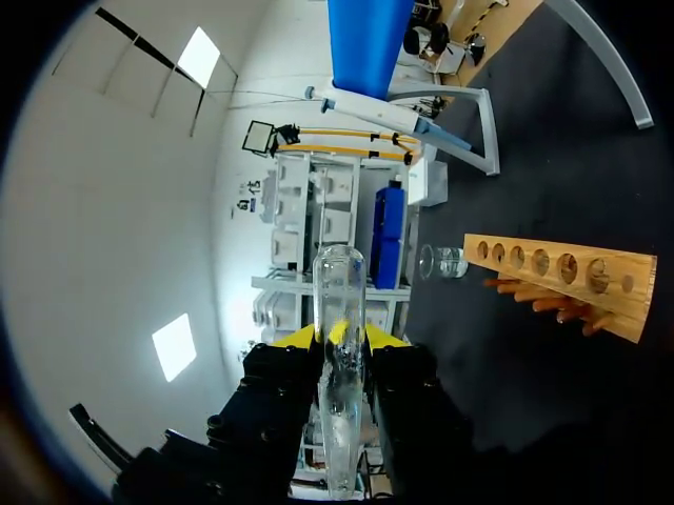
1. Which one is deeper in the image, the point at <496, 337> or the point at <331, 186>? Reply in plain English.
The point at <331, 186> sits farther back.
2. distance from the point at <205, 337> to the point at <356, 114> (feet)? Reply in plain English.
Straight line: 10.0 ft.
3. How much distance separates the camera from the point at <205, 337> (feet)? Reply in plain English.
I'd say 7.6 ft.
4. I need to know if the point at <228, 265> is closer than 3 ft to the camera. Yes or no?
no
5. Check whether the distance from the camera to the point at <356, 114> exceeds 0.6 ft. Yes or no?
yes
